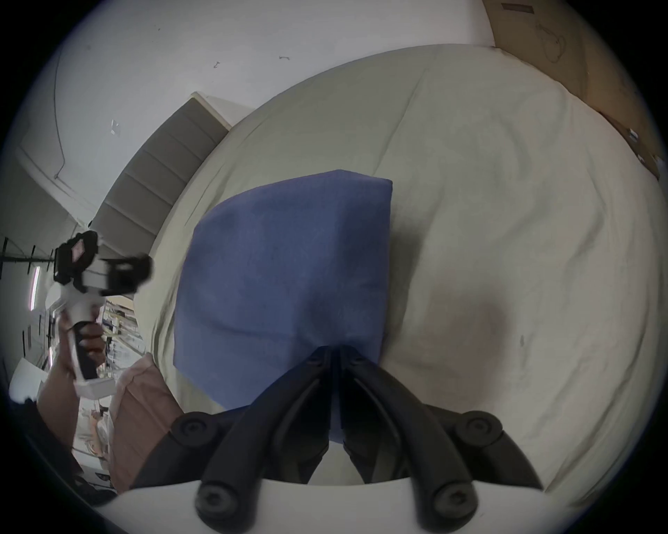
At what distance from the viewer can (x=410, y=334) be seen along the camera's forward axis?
0.341 feet

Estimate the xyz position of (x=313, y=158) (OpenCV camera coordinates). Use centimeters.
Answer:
(-2.6, -13.6, 22.1)

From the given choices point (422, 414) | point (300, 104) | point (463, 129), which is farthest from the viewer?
point (300, 104)

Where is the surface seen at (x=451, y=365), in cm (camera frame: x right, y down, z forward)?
(6.4, 5.3, 8.6)

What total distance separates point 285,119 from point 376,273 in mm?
465

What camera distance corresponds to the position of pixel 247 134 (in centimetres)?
50.2

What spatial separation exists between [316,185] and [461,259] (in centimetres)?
10.0

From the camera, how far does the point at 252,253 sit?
130 mm

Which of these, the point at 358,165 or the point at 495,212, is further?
the point at 358,165

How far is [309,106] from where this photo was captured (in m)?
0.345

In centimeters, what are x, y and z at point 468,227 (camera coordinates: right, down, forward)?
(8.8, -2.6, 10.9)

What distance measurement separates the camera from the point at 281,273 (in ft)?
0.394

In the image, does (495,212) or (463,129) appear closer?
(495,212)

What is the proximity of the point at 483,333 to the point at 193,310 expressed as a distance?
221mm

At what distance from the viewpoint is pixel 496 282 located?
90 millimetres

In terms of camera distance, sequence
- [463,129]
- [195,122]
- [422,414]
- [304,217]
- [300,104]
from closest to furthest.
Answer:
1. [422,414]
2. [304,217]
3. [463,129]
4. [300,104]
5. [195,122]

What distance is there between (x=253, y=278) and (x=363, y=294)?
75mm

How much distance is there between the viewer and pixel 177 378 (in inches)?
7.49

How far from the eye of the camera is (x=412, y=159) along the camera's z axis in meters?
0.151

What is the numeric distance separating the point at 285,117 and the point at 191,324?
1.593 ft

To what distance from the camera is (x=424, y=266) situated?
0.376 feet

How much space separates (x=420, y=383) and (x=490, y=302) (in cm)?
6.0
